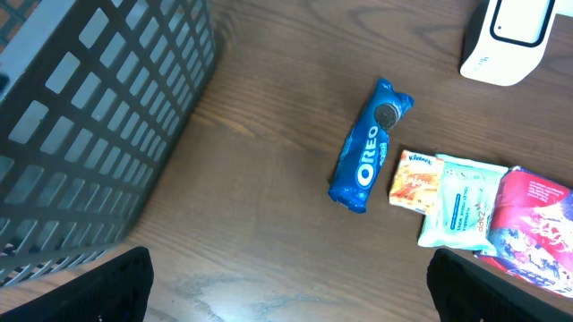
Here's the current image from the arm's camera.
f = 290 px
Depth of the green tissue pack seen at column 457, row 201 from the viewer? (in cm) 36 cm.
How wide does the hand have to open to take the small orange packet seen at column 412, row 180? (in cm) 5 cm.
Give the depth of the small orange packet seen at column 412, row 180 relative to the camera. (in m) 0.37 m.
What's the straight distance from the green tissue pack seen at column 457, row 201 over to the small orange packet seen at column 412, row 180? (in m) 0.06 m.
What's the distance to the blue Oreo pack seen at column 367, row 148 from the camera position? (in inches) 15 in.
